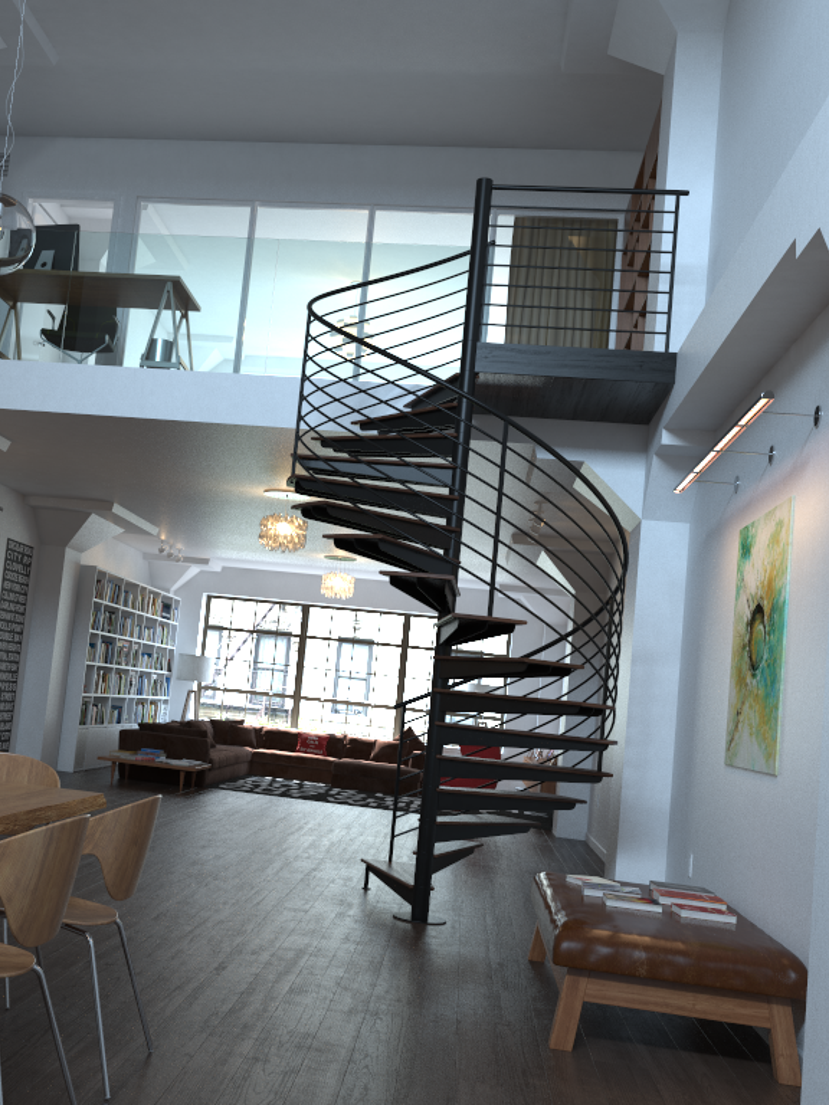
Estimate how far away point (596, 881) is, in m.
5.949
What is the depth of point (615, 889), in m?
5.624
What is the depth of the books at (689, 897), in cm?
562.1
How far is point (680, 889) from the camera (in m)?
5.907
